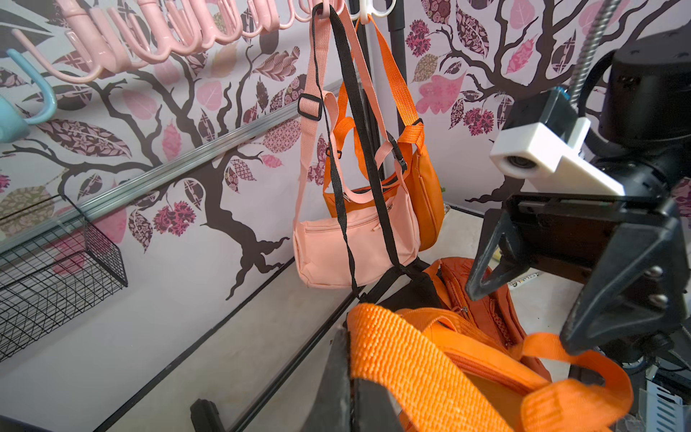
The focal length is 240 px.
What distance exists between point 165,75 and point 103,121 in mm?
141

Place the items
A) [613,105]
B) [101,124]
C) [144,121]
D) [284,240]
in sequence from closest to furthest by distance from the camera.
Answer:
[613,105] < [101,124] < [144,121] < [284,240]

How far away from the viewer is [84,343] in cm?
51.0

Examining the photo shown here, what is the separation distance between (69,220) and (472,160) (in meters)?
1.006

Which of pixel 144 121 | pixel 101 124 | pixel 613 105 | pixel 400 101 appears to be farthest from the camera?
pixel 144 121

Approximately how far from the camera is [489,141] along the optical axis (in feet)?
2.446

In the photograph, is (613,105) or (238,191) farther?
(238,191)

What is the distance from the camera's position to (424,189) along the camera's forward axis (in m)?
0.449

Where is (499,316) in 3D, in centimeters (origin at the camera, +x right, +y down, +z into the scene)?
(32.3, 21.8, 51.4)

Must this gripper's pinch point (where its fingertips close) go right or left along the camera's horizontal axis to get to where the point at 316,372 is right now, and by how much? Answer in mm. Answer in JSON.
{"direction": "left", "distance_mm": 70}

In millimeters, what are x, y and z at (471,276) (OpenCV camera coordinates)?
(107, 56, 209)

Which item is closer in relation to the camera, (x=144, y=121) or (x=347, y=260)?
(x=347, y=260)

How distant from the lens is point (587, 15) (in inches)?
19.38

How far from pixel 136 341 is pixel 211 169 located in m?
0.426

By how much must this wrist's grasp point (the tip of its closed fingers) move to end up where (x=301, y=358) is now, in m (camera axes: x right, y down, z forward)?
(-0.108, 0.280, 0.470)

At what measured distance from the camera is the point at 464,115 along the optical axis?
755 mm

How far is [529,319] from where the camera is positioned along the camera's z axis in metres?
0.536

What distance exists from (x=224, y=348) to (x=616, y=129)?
0.803 meters

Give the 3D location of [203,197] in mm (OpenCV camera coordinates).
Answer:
(-371, -24, 620)

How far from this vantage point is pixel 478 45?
25.23 inches

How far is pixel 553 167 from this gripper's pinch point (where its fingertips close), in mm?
162

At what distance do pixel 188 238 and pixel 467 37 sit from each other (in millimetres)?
887

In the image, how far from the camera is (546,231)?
0.206 meters

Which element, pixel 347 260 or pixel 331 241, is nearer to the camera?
pixel 347 260

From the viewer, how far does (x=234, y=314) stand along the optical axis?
0.705m

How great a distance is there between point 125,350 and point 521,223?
819 millimetres

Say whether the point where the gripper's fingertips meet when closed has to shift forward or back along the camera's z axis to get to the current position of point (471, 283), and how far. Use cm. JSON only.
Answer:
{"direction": "forward", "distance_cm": 11.1}
